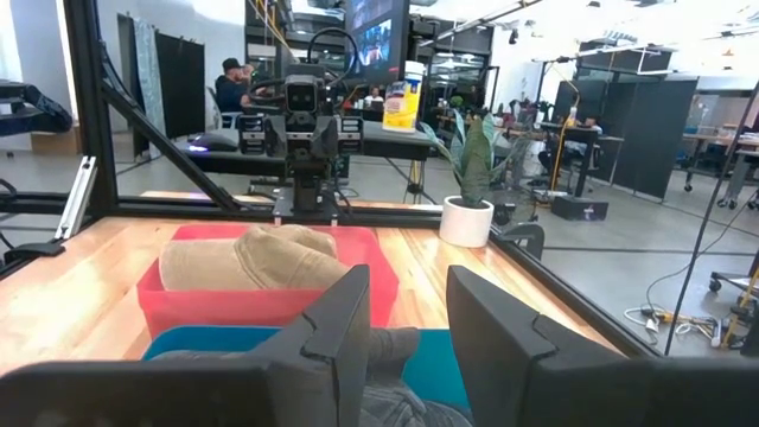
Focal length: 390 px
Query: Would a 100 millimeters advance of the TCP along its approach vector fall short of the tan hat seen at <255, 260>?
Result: Yep
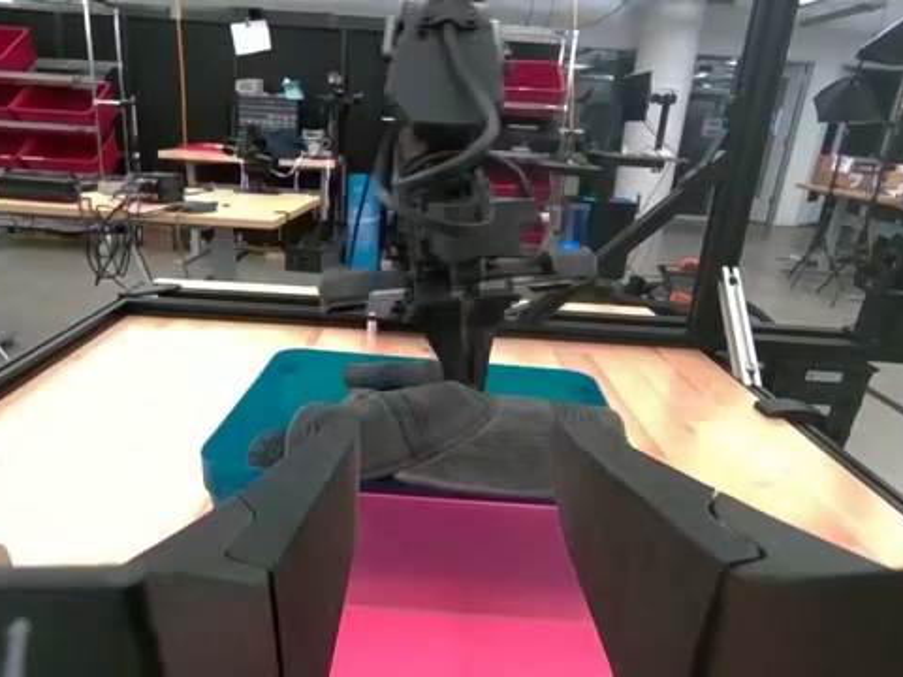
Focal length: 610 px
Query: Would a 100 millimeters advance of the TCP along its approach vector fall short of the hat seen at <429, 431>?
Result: Yep
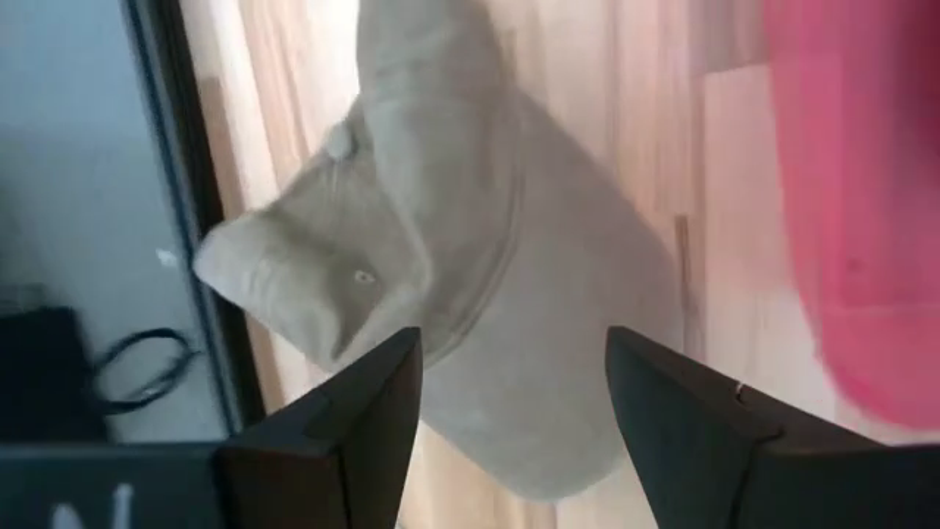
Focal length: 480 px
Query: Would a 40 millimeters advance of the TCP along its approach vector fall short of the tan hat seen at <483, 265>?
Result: Yep
